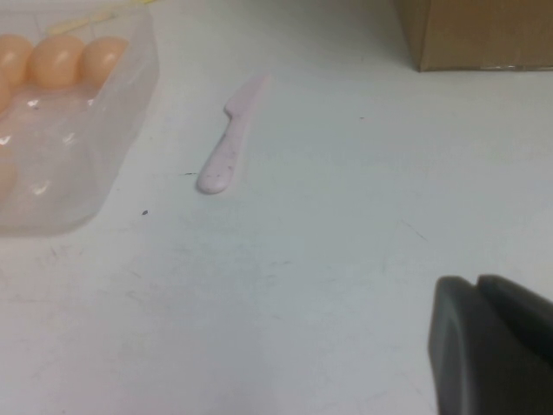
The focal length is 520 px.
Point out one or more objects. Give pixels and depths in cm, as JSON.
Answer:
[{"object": "brown cardboard box", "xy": [476, 32], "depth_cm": 42.0}]

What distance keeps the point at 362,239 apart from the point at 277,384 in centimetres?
10.2

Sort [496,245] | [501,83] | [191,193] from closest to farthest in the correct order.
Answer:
[496,245] < [191,193] < [501,83]

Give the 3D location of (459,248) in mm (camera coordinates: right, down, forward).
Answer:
(100, 22, 291)

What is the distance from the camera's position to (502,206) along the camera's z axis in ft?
1.039

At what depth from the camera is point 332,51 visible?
477 millimetres

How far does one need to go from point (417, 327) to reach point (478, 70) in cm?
27.0

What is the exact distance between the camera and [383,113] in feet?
1.311

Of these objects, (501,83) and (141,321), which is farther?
(501,83)

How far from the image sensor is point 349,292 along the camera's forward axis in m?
0.272

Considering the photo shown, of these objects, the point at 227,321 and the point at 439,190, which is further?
the point at 439,190

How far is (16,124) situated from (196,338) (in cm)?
24.4

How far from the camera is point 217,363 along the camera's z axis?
243mm

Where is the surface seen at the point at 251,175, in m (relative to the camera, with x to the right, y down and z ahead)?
(-0.017, -0.022, 0.352)

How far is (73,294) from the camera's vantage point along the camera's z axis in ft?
0.922

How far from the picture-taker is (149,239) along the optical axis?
310 mm

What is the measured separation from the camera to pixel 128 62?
382 mm

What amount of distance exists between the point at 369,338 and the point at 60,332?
0.152 metres
